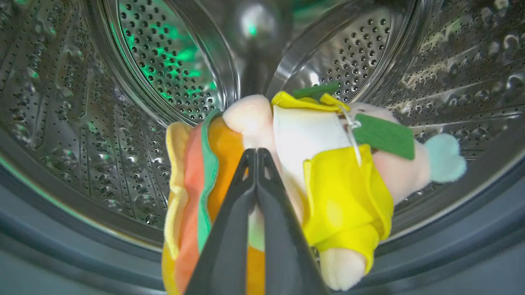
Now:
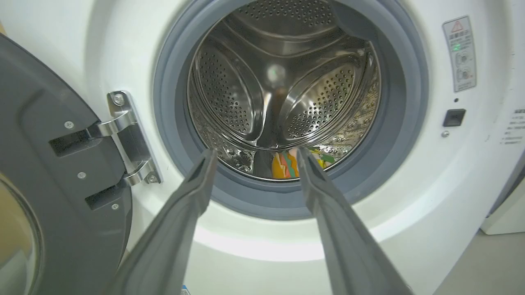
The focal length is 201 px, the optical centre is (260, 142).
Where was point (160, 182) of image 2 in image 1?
out of view
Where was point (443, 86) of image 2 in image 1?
out of view
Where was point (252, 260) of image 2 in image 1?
out of view
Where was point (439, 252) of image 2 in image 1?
out of view
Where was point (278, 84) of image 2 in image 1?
[263, 43]
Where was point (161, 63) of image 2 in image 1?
out of view
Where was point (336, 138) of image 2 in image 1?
hidden
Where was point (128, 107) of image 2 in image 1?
out of view
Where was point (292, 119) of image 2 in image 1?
hidden
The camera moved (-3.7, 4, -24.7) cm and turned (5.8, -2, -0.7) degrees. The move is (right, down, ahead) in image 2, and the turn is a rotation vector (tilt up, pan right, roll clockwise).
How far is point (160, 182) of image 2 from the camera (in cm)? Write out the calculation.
Same point in image 1: out of view, so can't triangulate
Depth by eye: about 30.8 cm
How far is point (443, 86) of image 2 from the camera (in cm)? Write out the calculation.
Same point in image 1: out of view, so can't triangulate
Depth by eye: about 22.1 cm
